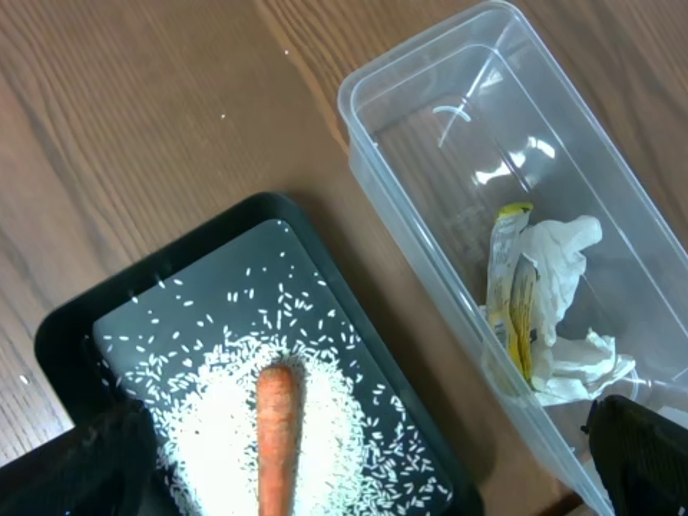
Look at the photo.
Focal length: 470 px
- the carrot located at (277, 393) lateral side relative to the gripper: Left.
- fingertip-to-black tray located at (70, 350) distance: 29.9 cm.
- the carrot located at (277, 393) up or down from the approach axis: Down.
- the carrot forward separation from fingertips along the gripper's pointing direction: 16.9 cm.
